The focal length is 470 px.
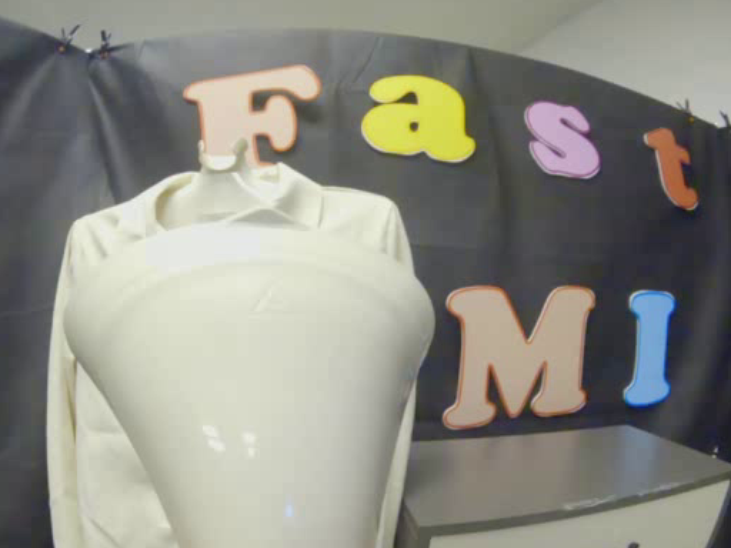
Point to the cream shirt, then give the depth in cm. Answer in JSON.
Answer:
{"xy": [90, 468], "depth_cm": 39.9}

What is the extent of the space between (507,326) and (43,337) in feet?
2.649

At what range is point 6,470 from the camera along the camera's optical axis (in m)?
0.448

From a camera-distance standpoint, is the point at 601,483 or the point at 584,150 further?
the point at 584,150

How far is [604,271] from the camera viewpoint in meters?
0.932

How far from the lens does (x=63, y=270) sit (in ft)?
1.542

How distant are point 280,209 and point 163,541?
16.94 inches

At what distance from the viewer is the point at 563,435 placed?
0.718 metres

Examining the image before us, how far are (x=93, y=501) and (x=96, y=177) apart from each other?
2.154 feet

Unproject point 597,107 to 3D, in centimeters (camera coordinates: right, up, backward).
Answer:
(58.0, 51.3, -100.0)

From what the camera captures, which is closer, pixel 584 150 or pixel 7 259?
pixel 7 259

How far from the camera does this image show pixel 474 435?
2.764 ft

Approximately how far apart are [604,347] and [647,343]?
140 mm

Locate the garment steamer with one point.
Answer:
[257,454]

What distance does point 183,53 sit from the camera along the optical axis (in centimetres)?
85.9

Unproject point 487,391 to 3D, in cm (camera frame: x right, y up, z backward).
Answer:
(23.9, -24.6, -85.1)

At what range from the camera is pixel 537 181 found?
3.057 feet

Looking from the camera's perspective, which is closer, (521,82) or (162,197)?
(162,197)

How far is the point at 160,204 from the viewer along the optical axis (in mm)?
490
